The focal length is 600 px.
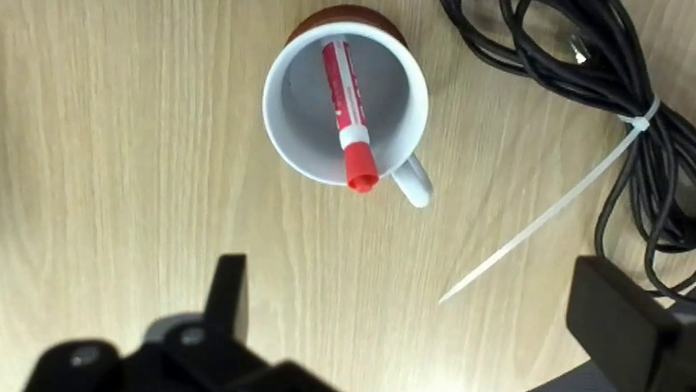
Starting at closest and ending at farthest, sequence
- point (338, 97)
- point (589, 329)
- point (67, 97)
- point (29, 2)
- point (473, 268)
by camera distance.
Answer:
1. point (589, 329)
2. point (338, 97)
3. point (29, 2)
4. point (67, 97)
5. point (473, 268)

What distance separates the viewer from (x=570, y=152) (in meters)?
0.447

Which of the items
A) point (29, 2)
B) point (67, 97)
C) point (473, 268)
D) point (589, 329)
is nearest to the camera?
point (589, 329)

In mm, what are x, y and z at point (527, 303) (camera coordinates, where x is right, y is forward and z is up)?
(143, 497, -86)

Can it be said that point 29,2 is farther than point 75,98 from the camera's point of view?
No

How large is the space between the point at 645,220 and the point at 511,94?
5.33 inches

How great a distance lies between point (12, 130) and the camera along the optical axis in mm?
440

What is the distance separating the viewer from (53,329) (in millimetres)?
511

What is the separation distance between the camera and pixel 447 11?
0.388 meters

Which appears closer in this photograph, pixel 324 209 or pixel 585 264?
pixel 585 264

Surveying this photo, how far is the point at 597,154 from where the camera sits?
44.8cm

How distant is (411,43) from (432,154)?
3.23 inches

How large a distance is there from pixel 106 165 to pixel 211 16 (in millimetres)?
143

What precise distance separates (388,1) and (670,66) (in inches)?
7.59

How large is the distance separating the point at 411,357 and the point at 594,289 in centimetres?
38.5

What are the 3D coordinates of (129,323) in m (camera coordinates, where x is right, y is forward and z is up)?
(-0.191, 0.509, -0.112)

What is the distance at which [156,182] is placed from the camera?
457 millimetres

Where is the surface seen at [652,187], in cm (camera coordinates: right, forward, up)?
(20.5, 43.0, 0.6)

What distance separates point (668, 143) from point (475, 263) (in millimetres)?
156

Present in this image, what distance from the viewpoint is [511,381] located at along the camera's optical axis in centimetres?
52.9

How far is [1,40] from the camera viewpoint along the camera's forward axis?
414mm

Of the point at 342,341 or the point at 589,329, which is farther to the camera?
the point at 342,341

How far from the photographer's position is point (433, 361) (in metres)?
0.520
